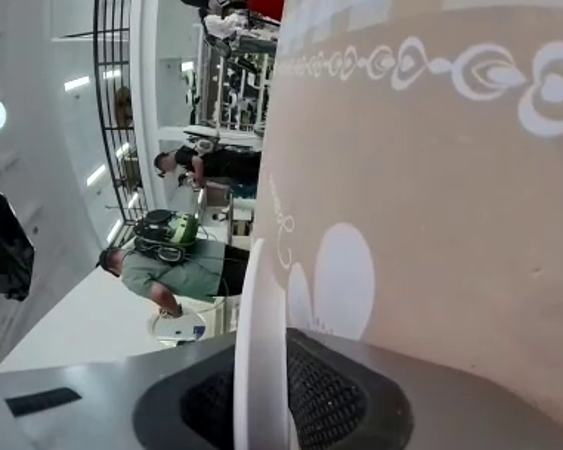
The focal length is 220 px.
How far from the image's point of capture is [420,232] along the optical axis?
0.063 meters

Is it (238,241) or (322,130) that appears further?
(238,241)

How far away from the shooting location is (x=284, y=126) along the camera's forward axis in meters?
0.243

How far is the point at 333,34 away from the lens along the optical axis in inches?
4.57

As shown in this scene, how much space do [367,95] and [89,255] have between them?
8.384m

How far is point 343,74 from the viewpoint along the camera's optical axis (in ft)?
0.351

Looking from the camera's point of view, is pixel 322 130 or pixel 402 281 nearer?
pixel 402 281

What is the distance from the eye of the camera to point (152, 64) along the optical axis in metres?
3.155

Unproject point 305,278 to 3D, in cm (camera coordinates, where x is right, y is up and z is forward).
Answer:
(1.7, -3.9, 16.0)

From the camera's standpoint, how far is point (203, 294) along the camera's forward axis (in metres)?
1.394

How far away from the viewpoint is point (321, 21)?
0.133m

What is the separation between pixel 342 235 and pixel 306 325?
7.9 cm

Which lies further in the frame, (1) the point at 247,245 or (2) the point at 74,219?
(2) the point at 74,219

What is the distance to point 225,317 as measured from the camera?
2.137 metres

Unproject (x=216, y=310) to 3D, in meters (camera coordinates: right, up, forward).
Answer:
(-0.704, -0.932, 2.295)

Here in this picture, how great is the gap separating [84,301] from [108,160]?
3725 millimetres

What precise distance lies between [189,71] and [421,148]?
477.5cm

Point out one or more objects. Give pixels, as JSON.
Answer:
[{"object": "tablecloth", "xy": [516, 219]}]
